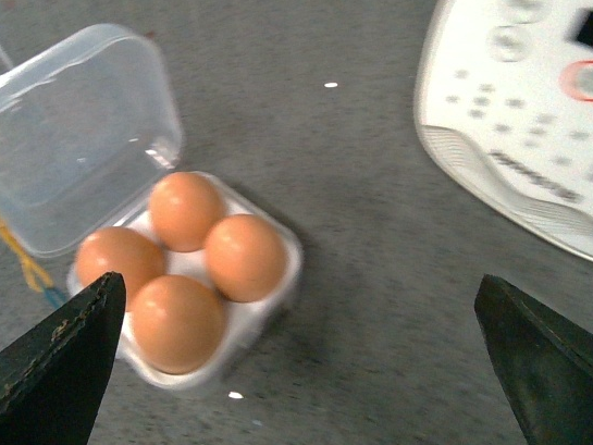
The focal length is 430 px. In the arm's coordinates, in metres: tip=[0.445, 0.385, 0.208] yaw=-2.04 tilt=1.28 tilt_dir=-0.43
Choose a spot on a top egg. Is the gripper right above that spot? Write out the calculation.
Top egg: at (186, 206)
Going straight down, the gripper lands at: (311, 440)
Offset right in the image ≈ -0.057 m
Offset up in the image ≈ 0.099 m
Image right, in the arm's axes = (cos(yaw), sin(yaw)) = (cos(-2.04), sin(-2.04)) = (-0.452, -0.892)
Image up, in the arm's axes = (-sin(yaw), cos(yaw)) = (0.892, -0.452)
Move = offset right * image right + offset up * image up = -0.057 * (-0.452, -0.892) + 0.099 * (0.892, -0.452) = (0.114, 0.006) m
Goal = tip + move = (0.445, 0.385) + (0.114, 0.006) = (0.559, 0.391) m
Distance to move = sqrt(0.114^2 + 0.006^2) = 0.114 m
Lined up (within 0.02 m)? 0.114 >= 0.02, so no
